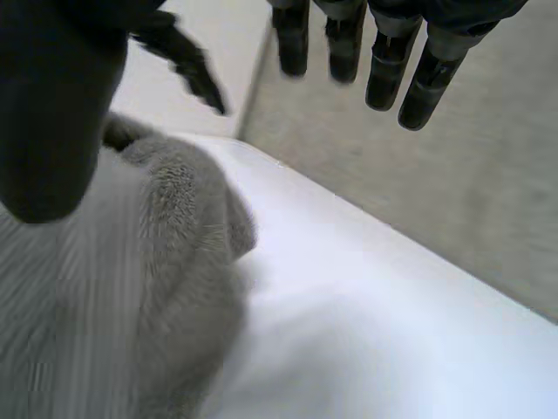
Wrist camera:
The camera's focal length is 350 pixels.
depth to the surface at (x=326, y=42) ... 0.733 metres.
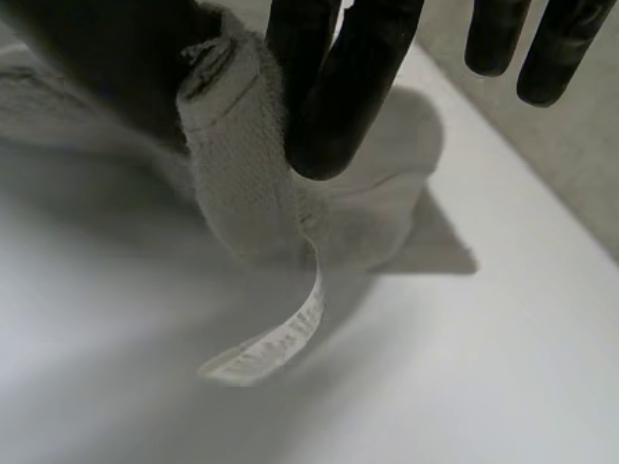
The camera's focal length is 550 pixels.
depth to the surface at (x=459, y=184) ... 0.553 metres.
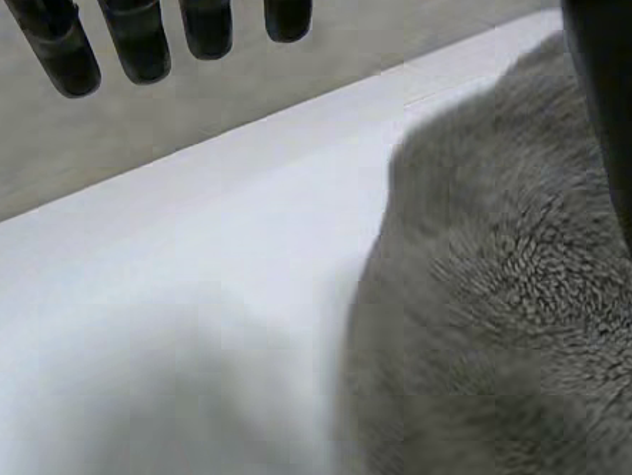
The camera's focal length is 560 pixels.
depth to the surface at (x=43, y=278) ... 0.416 metres.
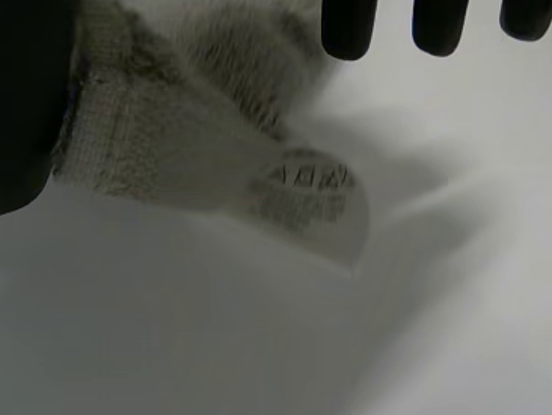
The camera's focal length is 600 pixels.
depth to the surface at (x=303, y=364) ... 0.258 metres.
